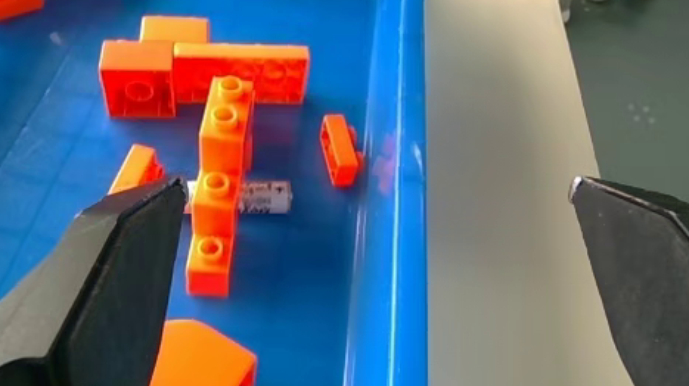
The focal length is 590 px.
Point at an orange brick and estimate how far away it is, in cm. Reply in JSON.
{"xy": [279, 69], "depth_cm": 25.3}
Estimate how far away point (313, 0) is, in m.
0.322
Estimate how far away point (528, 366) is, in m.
0.212
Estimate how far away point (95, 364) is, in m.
0.065
